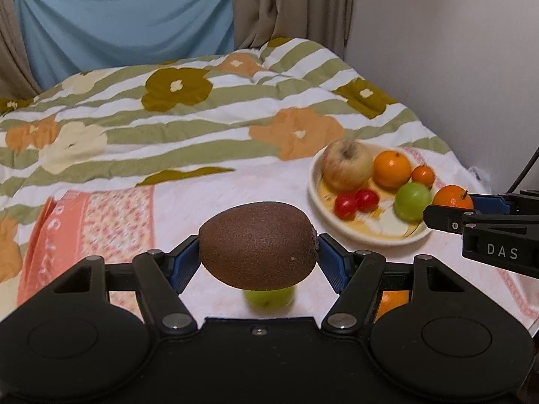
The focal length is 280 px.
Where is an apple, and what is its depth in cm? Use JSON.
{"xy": [345, 166], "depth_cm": 35.2}
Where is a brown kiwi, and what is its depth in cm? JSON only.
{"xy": [259, 245], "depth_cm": 13.0}
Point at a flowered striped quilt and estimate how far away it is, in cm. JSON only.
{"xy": [152, 111], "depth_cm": 86.0}
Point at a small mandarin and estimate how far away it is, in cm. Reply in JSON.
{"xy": [423, 175], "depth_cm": 35.3}
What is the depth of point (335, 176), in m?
0.362
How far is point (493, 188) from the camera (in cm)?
77.1
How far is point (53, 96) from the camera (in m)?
0.979
